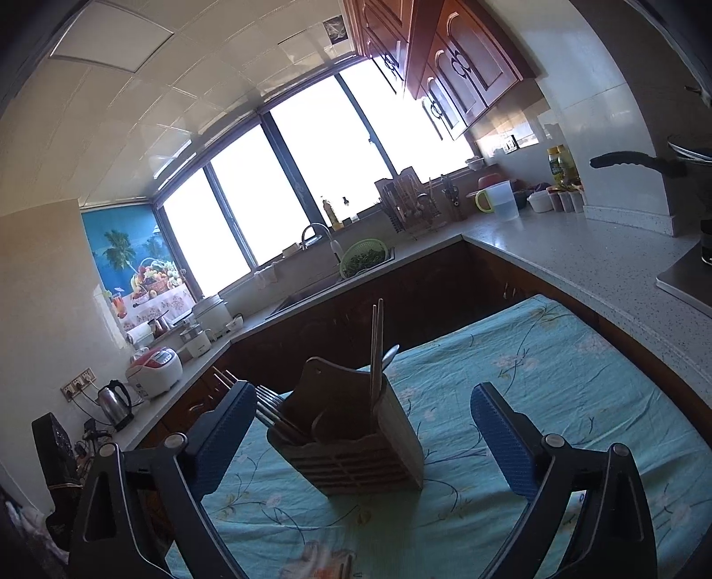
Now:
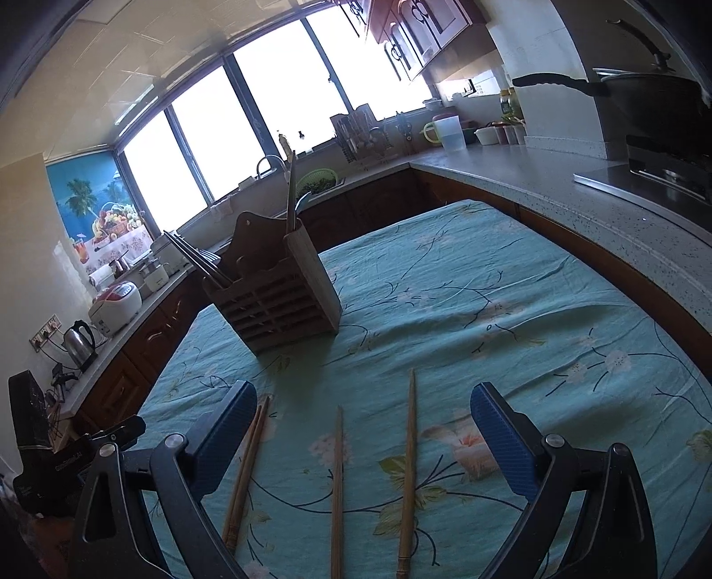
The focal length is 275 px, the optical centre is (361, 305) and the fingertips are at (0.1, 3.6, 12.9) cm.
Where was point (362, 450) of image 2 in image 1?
out of view
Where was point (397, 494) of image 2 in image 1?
out of view
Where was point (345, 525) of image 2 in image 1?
out of view
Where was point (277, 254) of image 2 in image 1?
[356, 414]
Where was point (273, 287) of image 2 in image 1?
[357, 456]
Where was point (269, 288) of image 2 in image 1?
[352, 456]
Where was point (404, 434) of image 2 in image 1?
out of view
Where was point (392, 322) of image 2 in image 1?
[484, 485]
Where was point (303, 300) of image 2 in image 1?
[390, 467]
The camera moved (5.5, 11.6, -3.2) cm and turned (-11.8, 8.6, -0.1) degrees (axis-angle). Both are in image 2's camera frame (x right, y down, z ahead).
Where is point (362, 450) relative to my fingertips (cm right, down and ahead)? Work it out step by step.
Match in image 1: out of view, so can't triangulate
Depth ≈ 18.5 cm
Right of the camera ≈ 0.1 cm
Down from the camera ≈ 10.9 cm
From the fingertips = (right, down, depth) - fingertips = (0.1, 10.9, 18.5) - (0.1, 3.6, 12.9) = (0.0, 7.3, 5.6) cm
Is that point where the fingertips would close? no
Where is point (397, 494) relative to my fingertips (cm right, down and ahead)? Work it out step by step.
Match in image 1: out of view, so can't triangulate
Depth ≈ 14.6 cm
Right of the camera ≈ 2.3 cm
Down from the camera ≈ 12.3 cm
From the fingertips = (right, down, depth) - fingertips = (2.3, 12.3, 14.6) - (0.1, 3.6, 12.9) = (2.2, 8.7, 1.7) cm
Is that point where the fingertips would close? no
